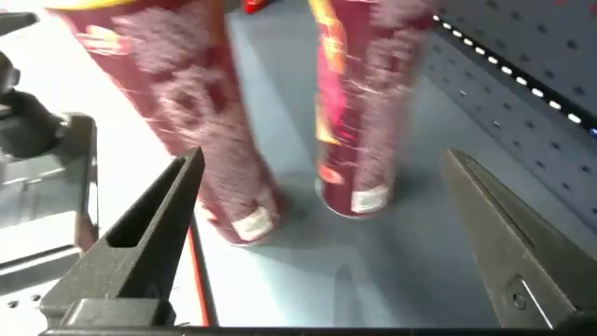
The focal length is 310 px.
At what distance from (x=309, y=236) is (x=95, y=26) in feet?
0.686

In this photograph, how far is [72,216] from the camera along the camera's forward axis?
409 millimetres

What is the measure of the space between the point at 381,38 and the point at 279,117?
0.737 ft

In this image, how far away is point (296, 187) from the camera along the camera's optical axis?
0.962 feet

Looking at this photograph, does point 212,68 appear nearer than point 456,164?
No

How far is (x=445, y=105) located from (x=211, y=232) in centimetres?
27.3

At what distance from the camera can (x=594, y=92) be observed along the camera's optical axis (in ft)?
0.712

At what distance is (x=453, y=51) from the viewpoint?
309 millimetres

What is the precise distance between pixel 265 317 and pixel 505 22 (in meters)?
0.314

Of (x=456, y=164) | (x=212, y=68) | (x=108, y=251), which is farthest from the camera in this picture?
(x=212, y=68)

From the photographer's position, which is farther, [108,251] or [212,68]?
[212,68]

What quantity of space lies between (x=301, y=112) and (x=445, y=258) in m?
0.204

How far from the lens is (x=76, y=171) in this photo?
45.4cm

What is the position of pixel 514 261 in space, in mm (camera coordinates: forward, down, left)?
(79, 25, -57)

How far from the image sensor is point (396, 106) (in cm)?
16.0

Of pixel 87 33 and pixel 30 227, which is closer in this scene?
pixel 87 33

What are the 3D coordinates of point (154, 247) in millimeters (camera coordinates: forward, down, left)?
(83, 22, 39)

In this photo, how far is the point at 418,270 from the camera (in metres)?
0.240

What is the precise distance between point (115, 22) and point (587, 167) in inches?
12.44

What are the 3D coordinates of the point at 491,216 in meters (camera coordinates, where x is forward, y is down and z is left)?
(0.089, 0.014, -0.057)

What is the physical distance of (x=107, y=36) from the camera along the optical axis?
0.112 m

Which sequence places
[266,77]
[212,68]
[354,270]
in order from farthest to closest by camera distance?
[266,77], [354,270], [212,68]

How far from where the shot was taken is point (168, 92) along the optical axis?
0.136m
